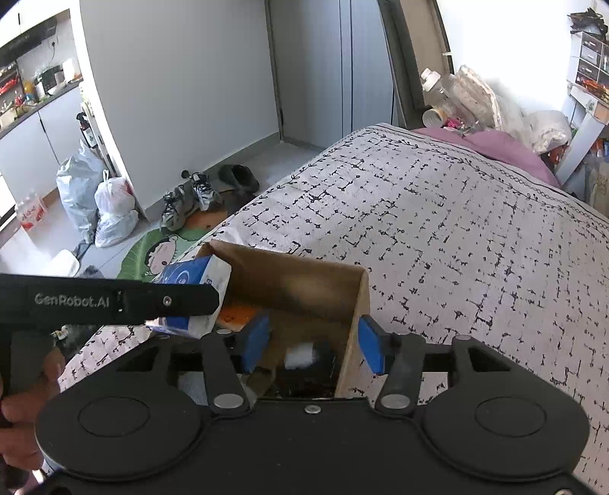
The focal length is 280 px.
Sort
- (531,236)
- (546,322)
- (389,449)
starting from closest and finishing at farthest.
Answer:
(389,449) → (546,322) → (531,236)

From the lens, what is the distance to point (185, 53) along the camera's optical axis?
942 millimetres

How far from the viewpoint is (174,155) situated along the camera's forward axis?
1.185 metres

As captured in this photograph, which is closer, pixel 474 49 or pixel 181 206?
pixel 474 49

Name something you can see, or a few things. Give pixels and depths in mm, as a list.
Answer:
- box (297, 281): 258 mm

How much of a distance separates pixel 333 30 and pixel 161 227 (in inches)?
45.87

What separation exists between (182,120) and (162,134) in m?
0.118

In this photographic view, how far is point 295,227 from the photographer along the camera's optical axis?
402 mm

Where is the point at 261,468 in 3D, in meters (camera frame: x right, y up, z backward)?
(-0.009, -0.038, -0.038)

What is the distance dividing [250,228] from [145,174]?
1024 mm

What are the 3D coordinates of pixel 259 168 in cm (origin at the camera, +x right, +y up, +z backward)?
(-28.5, 43.3, -144.7)

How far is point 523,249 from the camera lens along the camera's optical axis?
0.335 m

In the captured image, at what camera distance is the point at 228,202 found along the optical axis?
113.1 cm

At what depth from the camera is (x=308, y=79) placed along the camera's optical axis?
1.273 meters

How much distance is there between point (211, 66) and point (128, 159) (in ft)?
1.902

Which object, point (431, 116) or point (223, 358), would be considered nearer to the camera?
point (223, 358)

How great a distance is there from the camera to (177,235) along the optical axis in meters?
1.113

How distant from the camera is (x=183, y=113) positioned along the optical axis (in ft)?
3.628
